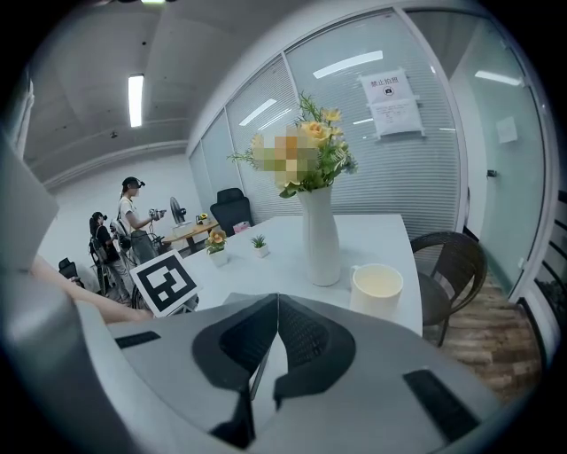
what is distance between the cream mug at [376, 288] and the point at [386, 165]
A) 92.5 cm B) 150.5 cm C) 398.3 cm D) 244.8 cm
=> A)
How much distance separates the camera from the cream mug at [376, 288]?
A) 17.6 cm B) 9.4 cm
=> A)
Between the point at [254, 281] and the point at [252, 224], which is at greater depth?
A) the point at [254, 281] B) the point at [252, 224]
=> B)
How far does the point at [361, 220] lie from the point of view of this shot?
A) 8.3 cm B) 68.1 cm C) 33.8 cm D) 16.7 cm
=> B)
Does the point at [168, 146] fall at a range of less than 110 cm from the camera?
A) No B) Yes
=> A)
